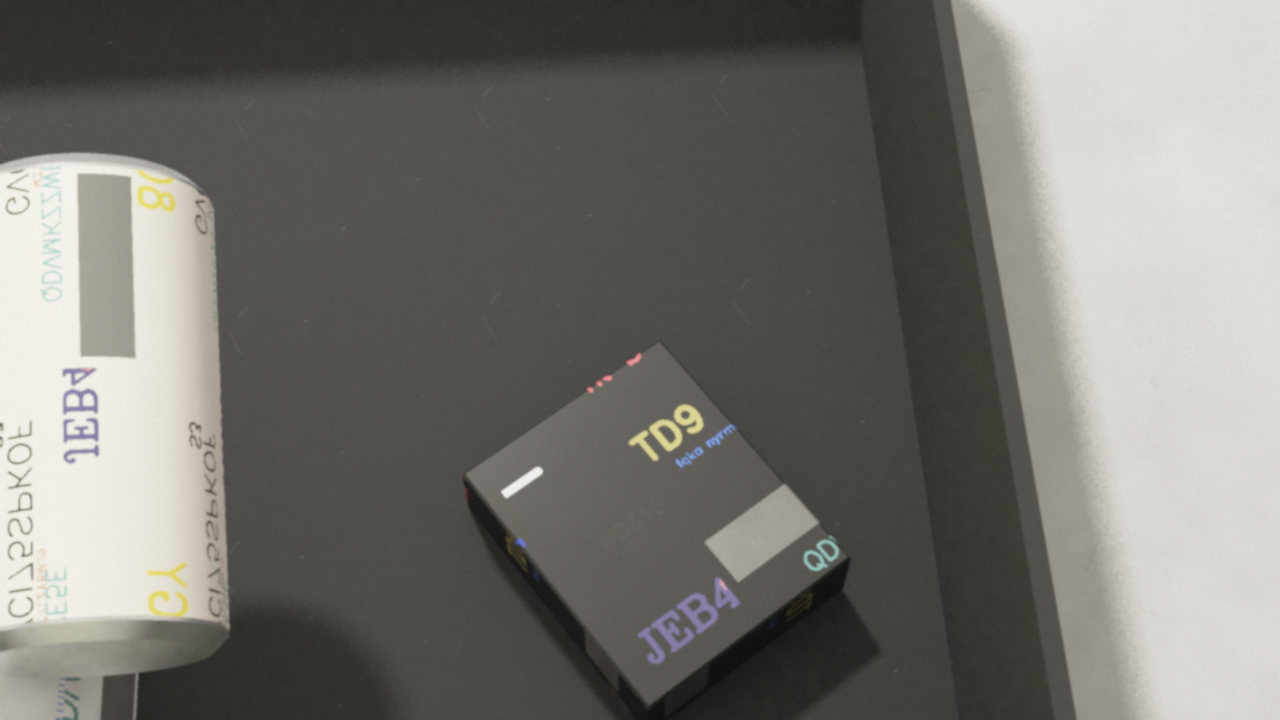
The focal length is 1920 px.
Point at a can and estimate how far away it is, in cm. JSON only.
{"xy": [108, 420], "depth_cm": 45.8}
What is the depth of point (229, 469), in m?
0.61
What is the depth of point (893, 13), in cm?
61.1
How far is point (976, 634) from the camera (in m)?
0.54
